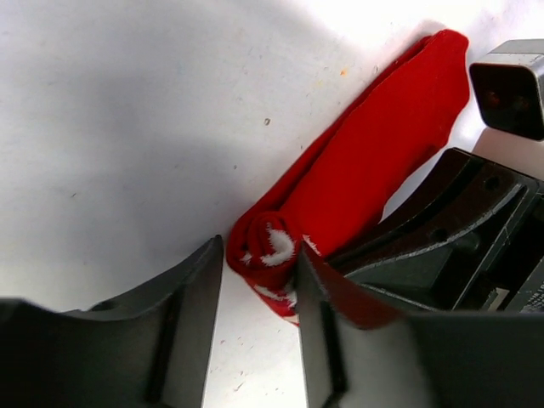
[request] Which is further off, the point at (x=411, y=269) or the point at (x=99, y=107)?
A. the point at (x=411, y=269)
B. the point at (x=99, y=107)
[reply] A. the point at (x=411, y=269)
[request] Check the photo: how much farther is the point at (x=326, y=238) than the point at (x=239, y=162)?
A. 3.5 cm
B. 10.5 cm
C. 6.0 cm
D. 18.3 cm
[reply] A. 3.5 cm
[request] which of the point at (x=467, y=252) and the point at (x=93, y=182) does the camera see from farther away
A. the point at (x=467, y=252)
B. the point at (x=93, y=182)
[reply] A. the point at (x=467, y=252)
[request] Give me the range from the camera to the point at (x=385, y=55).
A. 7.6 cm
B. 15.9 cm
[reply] B. 15.9 cm
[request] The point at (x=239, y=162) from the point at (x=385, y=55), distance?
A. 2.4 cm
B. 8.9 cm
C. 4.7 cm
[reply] B. 8.9 cm
